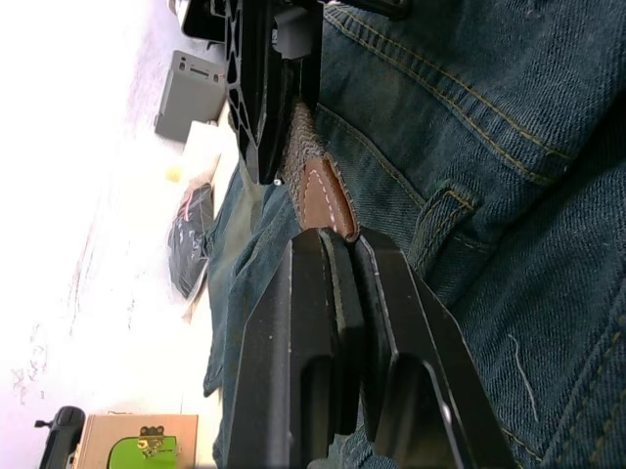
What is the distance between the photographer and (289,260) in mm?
70

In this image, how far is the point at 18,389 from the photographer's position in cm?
54.3

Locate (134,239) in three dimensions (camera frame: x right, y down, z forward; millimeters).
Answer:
(-321, 13, 703)

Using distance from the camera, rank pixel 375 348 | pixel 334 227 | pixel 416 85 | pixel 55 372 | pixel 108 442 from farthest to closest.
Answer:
pixel 55 372 → pixel 108 442 → pixel 416 85 → pixel 334 227 → pixel 375 348

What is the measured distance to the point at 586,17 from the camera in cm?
10.6

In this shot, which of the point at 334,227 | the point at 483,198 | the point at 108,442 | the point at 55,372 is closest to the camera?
the point at 334,227

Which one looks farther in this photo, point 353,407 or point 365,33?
point 365,33

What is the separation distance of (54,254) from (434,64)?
690mm

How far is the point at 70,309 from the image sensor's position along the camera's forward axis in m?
0.611

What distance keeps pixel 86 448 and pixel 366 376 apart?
426 mm

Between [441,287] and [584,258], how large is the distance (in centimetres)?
4.5

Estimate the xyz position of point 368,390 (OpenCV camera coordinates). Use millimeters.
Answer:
(10, 26, 64)

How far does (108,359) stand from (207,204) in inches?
11.28

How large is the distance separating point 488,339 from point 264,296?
0.086 m

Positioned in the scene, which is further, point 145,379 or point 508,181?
point 145,379

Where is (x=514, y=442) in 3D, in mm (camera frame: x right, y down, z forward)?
(56, 58, 105)

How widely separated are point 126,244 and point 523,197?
703 mm

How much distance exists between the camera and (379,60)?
193 mm

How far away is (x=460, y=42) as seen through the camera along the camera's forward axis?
14.8 centimetres

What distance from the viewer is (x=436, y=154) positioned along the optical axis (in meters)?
0.148

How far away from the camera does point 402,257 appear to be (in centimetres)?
7.3

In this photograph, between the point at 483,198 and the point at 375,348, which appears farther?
the point at 483,198

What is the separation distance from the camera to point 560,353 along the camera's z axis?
99mm
